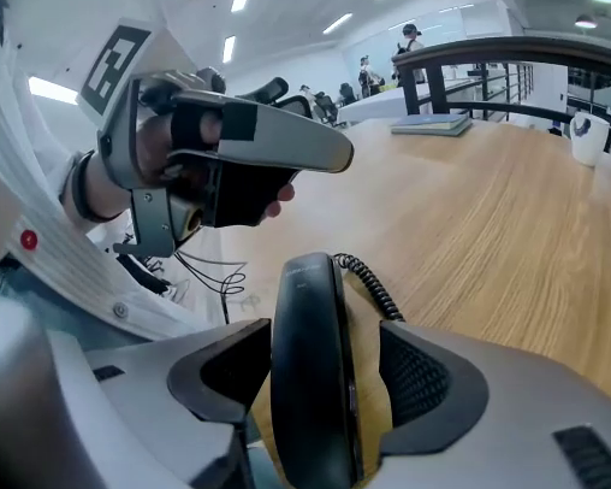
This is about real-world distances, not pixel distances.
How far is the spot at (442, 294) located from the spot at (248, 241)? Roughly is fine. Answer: 13 in
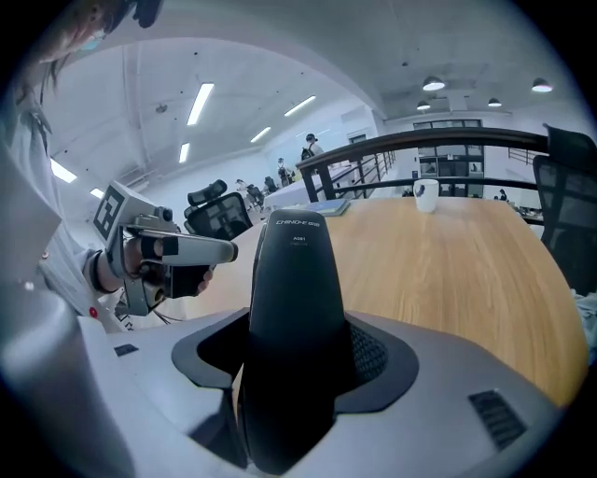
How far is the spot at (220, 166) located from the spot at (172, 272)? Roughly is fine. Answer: 214 in
